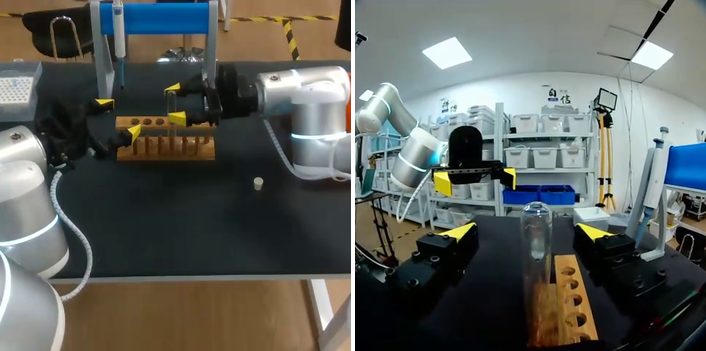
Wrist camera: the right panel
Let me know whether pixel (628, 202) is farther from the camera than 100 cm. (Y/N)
Y

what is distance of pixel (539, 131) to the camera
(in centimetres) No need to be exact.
roughly 184 cm

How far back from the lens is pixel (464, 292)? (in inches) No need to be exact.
roughly 8 in

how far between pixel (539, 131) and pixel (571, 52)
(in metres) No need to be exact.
roughly 1.37 m

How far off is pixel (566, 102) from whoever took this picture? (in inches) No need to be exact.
roughly 88 in

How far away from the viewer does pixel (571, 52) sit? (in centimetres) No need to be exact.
roughly 167 cm

